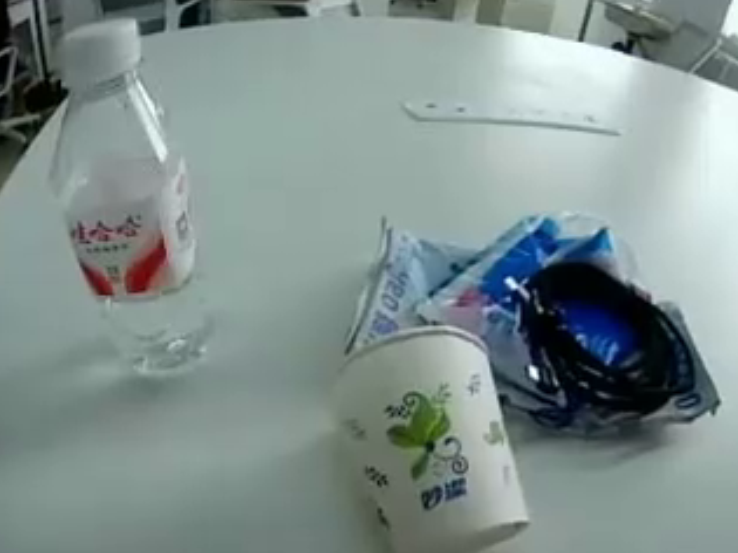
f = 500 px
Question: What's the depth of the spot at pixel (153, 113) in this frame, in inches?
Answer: about 7.0 in

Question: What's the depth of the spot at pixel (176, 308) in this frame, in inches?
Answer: about 8.5 in

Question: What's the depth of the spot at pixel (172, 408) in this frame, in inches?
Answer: about 9.0 in

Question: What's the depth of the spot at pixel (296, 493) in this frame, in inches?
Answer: about 7.8 in

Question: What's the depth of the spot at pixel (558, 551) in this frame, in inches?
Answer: about 7.1 in

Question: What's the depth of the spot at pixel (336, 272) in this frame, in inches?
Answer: about 12.3 in

